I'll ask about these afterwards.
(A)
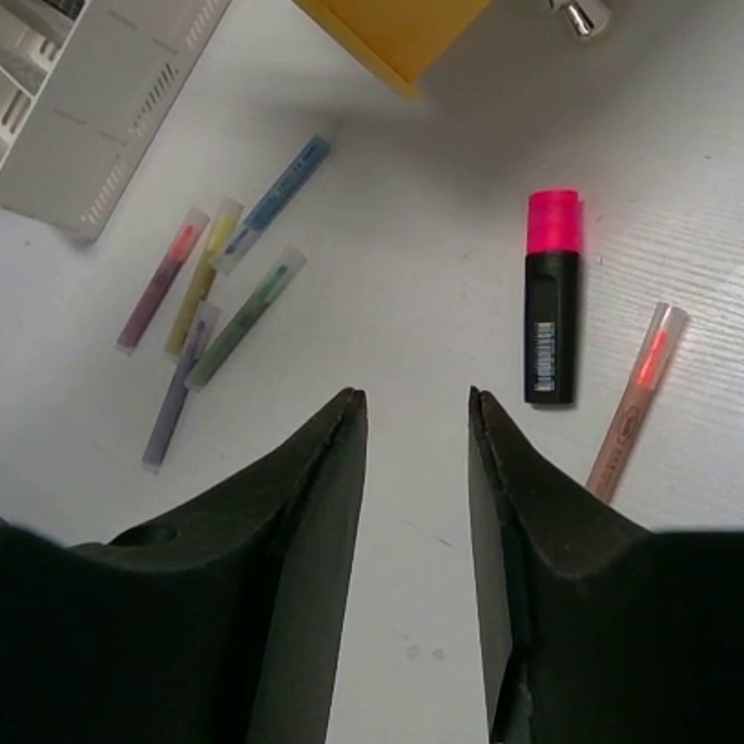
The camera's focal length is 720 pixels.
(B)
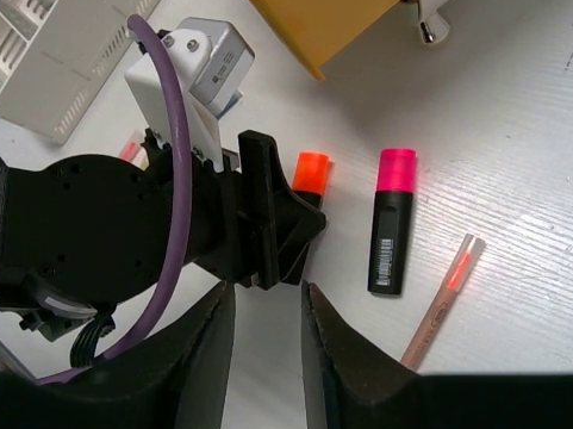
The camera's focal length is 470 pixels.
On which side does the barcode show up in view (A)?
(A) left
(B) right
(B) right
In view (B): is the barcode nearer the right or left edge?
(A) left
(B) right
(B) right
